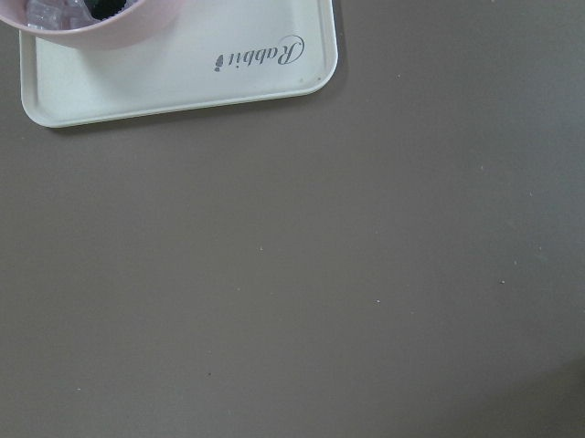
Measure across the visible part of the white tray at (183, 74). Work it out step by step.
Actual size ≈ 30.8 cm
Edges: (21, 77), (335, 35)
Apparent size = sqrt((335 - 21)^2 + (77 - 35)^2) = 317 px
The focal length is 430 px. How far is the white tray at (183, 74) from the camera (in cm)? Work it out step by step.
Distance = focal length * actual size / apparent size = 430 * 30.8 / 317 = 41.8 cm
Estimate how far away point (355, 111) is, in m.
0.391
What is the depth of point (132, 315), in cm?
39.3
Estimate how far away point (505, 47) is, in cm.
38.5
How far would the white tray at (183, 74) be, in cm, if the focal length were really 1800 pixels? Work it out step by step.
Distance = focal length * actual size / apparent size = 1800 * 30.8 / 317 = 174.9 cm
